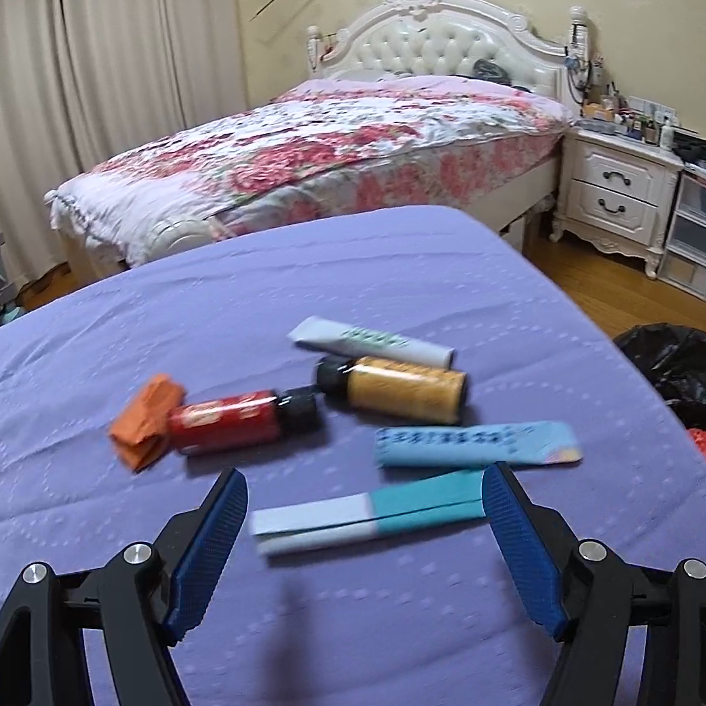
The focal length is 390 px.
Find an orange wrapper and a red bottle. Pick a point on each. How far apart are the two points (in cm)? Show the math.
Orange wrapper: pixel (146, 422), depth ≈ 17.5 cm
Red bottle: pixel (242, 420), depth ≈ 16.4 cm
Difference across the image ≈ 5.7 cm
Depth difference = 17.5 - 16.4 = 1.1 cm
Straight-line distance = sqrt(difference across the image^2 + depth difference^2) = sqrt(5.7^2 + 1.1^2) = 5.8 cm
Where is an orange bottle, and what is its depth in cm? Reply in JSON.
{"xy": [403, 388], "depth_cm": 16.8}
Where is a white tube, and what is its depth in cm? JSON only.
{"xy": [371, 341], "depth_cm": 20.2}
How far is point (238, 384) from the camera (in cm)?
20.7
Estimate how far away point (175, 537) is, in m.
0.081
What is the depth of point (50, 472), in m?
0.168
